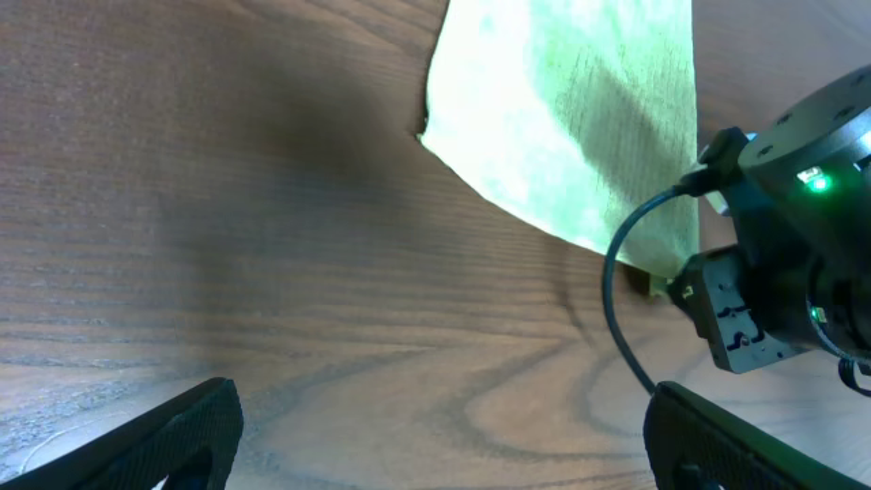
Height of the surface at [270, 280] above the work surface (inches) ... 0.0
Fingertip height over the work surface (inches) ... 5.6
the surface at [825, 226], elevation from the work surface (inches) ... 6.1
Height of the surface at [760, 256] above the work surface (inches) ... 3.8
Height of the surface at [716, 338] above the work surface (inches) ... 3.0
